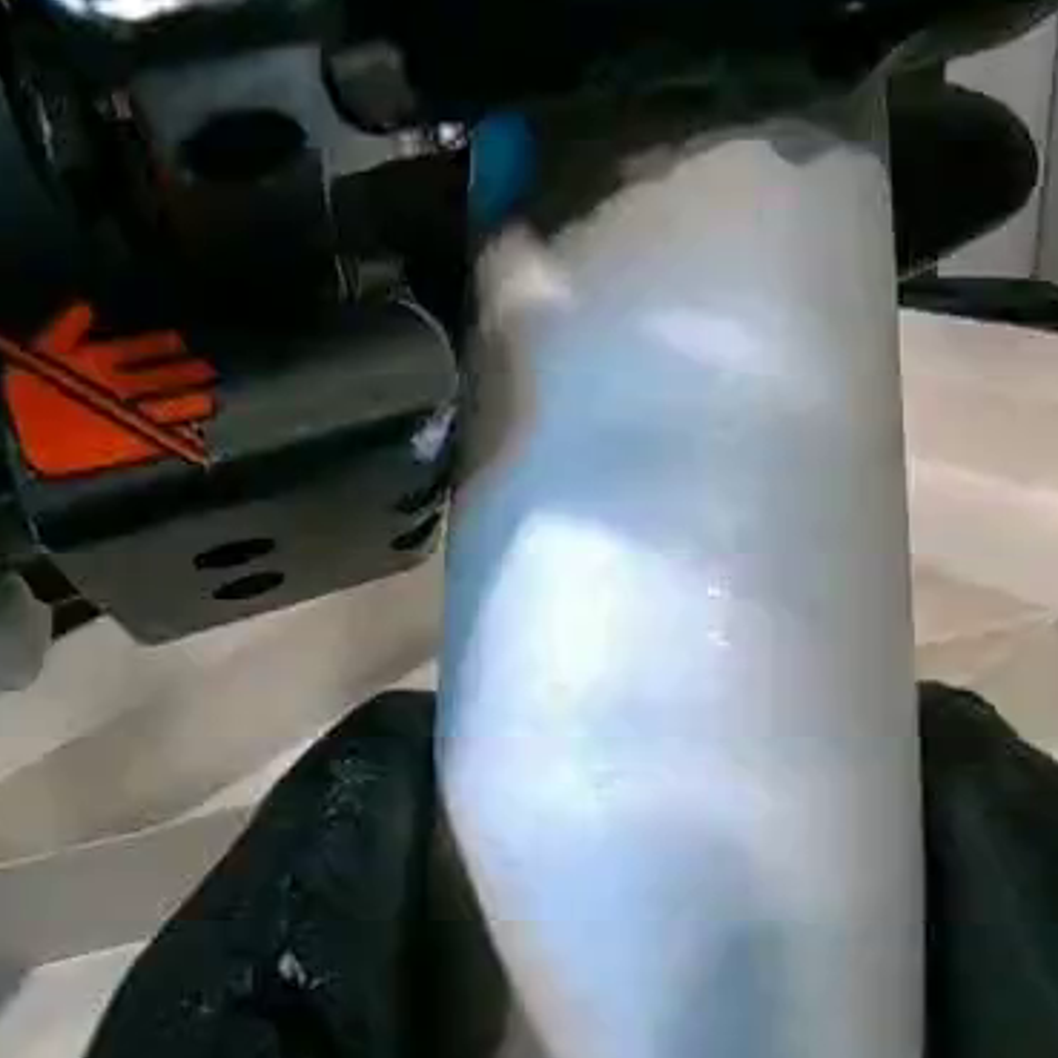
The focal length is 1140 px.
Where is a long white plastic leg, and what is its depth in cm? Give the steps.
Position in the image: (680, 795)
Edges: (442, 728), (913, 728)
Size in pixels = 913 − 442 = 471 px
True size ≈ 3.6 cm
Depth = focal length × true size / size in pixels = 1140 × 3.6 / 471 = 8.7 cm
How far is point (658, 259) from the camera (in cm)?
9.2
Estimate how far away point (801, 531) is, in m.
0.087
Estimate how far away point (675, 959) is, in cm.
7.6
